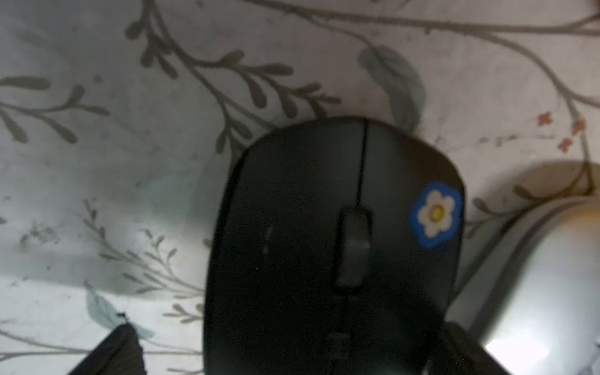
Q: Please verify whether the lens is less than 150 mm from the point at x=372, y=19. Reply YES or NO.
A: YES.
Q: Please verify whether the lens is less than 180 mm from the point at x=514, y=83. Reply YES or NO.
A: YES.
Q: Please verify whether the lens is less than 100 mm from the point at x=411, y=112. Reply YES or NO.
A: YES.
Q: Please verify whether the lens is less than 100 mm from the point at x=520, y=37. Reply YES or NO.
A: YES.
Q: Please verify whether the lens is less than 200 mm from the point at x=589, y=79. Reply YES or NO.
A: YES.
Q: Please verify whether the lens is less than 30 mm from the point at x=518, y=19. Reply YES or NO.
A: NO.
